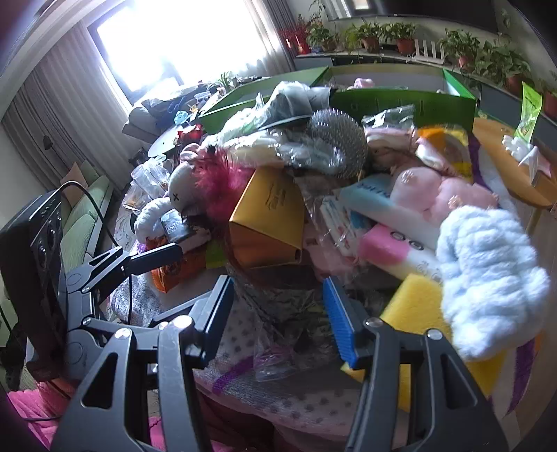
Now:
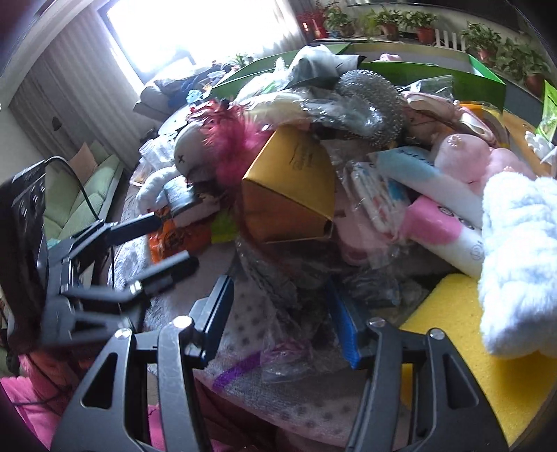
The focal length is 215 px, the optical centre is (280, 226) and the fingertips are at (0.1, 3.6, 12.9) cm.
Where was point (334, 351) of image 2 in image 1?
[314, 353]
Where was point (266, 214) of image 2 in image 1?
[249, 246]
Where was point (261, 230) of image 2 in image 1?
[246, 259]
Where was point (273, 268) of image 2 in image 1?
[258, 290]
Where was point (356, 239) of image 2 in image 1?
[323, 263]
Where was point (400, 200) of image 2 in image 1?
[360, 228]
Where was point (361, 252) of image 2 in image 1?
[328, 273]
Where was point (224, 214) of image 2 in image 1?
[215, 244]
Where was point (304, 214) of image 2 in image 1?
[278, 246]
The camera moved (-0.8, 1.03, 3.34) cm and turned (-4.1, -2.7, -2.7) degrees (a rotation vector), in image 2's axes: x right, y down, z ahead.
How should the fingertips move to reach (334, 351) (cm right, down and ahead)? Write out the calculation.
Match in image 1: (314, 353)
Lens distortion: too large to triangulate
Depth ~ 11.2 cm
Right of the camera ~ 3.3 cm
Down from the camera ~ 7.7 cm
From the fingertips = (right, down, depth) - fingertips = (3.3, 7.7, 11.2) - (0.1, 3.6, 12.9) = (3.2, 4.1, -1.7) cm
Between the fingers? no
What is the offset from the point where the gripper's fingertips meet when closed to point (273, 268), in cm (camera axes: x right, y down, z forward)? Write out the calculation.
Match in image 1: (258, 290)
Lens distortion: small
Without the rotation = (258, 290) rotated by (4.1, 2.7, 2.7) degrees = (266, 273)
Parallax in x = 266 - 273 = -7 px, too small to triangulate
Depth ~ 12.5 cm
Right of the camera = (x - centre x) * depth / focal length = (273 - 280) * 12.5 / 215 = -0.4 cm
Down from the camera = (y - centre y) * depth / focal length = (268 - 226) * 12.5 / 215 = 2.4 cm
From the fingertips = (right, down, depth) - fingertips = (-0.4, 2.4, 12.5) - (0.1, 3.6, 12.9) = (-0.5, -1.2, -0.4) cm
Between the fingers? maybe
